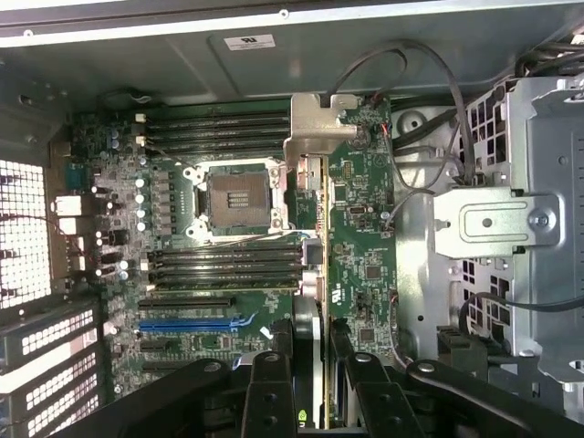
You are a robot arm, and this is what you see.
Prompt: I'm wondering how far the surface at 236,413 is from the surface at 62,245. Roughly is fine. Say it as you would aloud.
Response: Thirty-one centimetres.

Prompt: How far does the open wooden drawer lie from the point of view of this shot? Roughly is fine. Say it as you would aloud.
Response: No open wooden drawer in view.

